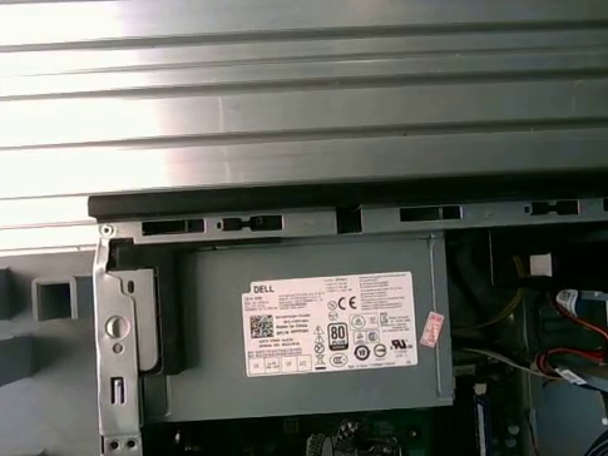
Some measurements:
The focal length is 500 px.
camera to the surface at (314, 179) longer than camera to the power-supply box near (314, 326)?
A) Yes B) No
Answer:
A
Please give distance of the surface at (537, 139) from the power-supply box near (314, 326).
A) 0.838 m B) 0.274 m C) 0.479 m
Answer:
B
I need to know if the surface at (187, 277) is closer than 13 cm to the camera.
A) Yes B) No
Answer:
B
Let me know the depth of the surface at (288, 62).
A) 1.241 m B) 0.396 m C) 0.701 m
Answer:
B
